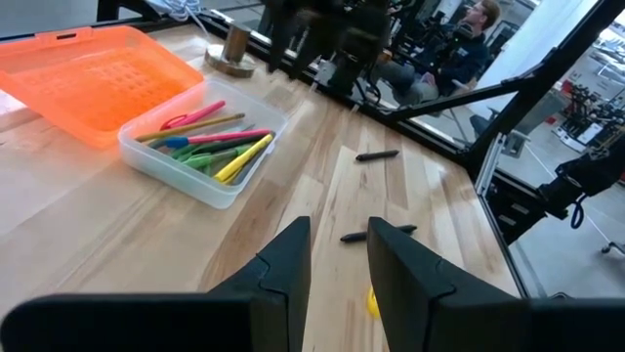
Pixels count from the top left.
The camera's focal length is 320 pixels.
Q1. How should I move, left or right, to get my gripper in line with the pink pen seen at (186, 118)?
A1. left

Q2. After going 50 centimeters forward, am I still short of the pink pen seen at (186, 118)? (yes/no)
A2. No.

Q3. Compute the x-y correction (tool frame, no approach) needed to point the gripper at the black pen seen at (353, 238). (in centimeters)
A3. Needs 3.5 centimeters right and 14.1 centimeters down to point at the black pen seen at (353, 238).

Q4. Depth estimate for the black pen seen at (353, 238), please. (in centimeters)
A4. Looks like 38.0 centimeters.

